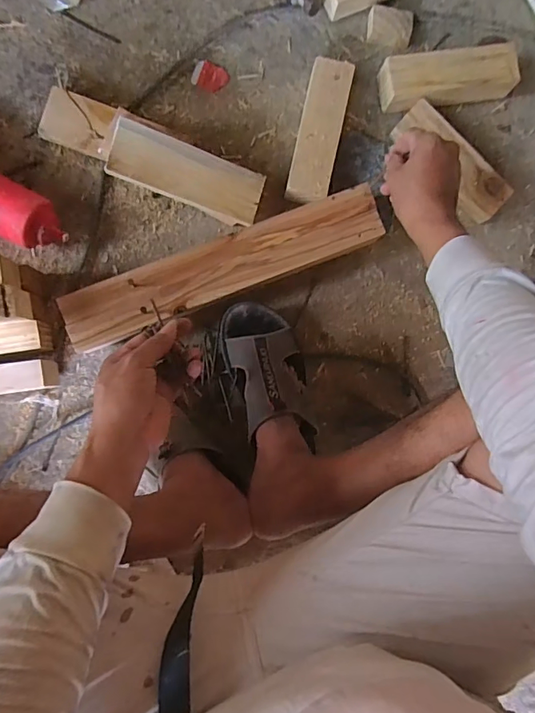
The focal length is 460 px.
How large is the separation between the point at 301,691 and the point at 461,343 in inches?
10.87

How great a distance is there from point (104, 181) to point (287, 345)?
1.133 ft

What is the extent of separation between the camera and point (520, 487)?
11.36 inches

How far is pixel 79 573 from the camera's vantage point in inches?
12.63

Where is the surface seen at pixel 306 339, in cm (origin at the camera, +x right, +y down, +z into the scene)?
(5.6, -2.5, 66.8)

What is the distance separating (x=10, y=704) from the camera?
0.890 feet

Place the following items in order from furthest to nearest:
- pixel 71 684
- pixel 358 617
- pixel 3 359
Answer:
pixel 3 359
pixel 358 617
pixel 71 684

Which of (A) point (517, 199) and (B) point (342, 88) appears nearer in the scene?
(B) point (342, 88)

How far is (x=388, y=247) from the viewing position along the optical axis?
2.252 feet

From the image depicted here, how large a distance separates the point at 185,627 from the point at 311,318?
42.8 centimetres

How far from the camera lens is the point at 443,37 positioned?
0.702 metres

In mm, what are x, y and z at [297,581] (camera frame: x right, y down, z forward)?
(26, 197, 400)

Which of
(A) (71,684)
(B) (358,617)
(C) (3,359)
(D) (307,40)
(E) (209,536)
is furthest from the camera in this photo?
(D) (307,40)

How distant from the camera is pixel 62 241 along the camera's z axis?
1.986 feet

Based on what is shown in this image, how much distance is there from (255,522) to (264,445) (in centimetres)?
9.4

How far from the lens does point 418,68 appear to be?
652 mm

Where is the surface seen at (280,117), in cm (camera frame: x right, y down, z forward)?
(1.9, -35.2, 67.5)

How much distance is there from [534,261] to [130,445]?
663 mm

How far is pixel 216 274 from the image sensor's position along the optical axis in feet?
1.971

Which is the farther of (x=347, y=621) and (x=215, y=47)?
(x=215, y=47)

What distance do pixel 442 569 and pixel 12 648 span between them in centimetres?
30.4

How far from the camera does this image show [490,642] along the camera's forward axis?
0.352 m

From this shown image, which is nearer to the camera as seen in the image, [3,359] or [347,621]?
[347,621]
